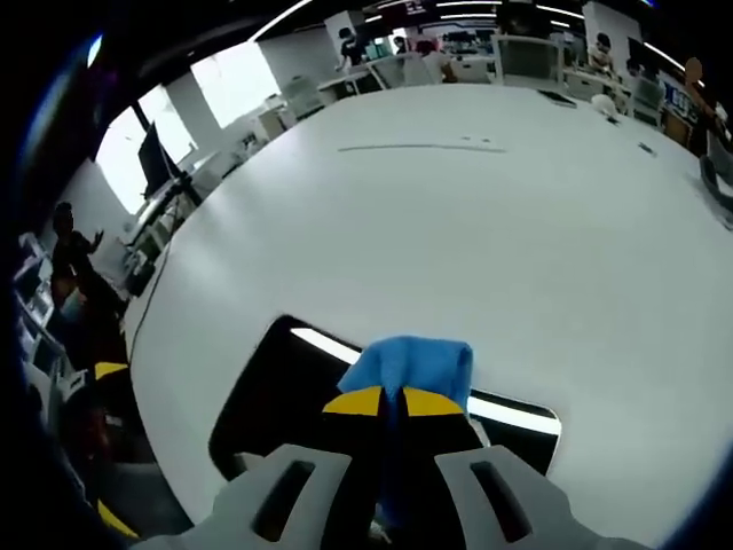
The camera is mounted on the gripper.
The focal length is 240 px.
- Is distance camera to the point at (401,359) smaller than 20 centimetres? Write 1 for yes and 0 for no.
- 1
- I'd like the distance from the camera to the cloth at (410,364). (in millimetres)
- Close to 119 millimetres.
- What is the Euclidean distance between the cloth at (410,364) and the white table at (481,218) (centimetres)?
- 15.9 centimetres
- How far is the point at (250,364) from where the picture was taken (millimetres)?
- Looks like 177 millimetres.
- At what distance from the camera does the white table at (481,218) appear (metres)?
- Roughly 0.211 metres from the viewpoint.
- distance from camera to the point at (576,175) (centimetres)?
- 21.5 centimetres, roughly.
